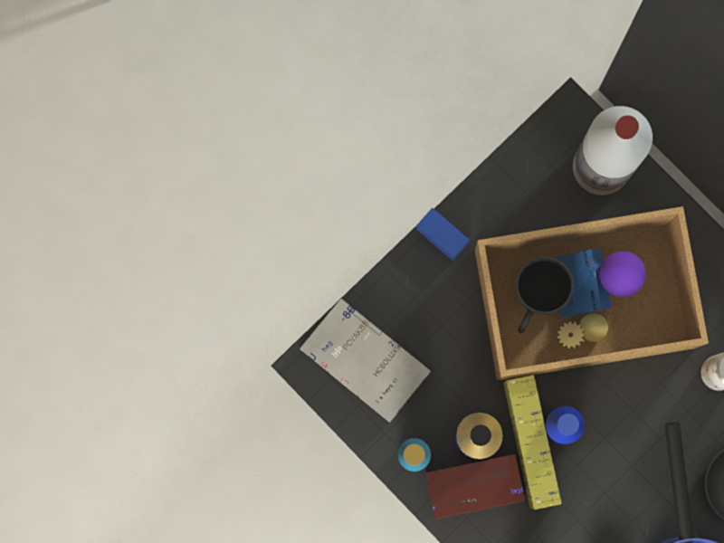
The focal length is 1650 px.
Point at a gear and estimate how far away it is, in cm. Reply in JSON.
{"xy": [576, 337], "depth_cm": 243.7}
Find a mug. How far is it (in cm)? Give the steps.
Location: (543, 287)
Endpoints: (518, 295), (572, 292)
Size in pixels = √((572 - 518)² + (295 - 292)²) = 54 px
Physical size ≈ 8.0 cm
Distance = focal length × physical size / size in pixels = 1650 × 8.0 / 54 = 244.4 cm
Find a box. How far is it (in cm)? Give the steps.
Location: (585, 283)
Endpoints: (576, 252), (586, 312)
Size in pixels = √((586 - 576)² + (312 - 252)²) = 61 px
Physical size ≈ 9.0 cm
Distance = focal length × physical size / size in pixels = 1650 × 9.0 / 61 = 243.4 cm
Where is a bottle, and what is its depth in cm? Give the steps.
Location: (479, 435)
Endpoints: (455, 435), (501, 435)
Size in pixels = 501 - 455 = 46 px
Physical size ≈ 6.6 cm
Distance = focal length × physical size / size in pixels = 1650 × 6.6 / 46 = 236.7 cm
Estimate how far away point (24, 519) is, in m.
3.132
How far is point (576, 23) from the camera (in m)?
3.202
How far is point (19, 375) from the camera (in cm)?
316.2
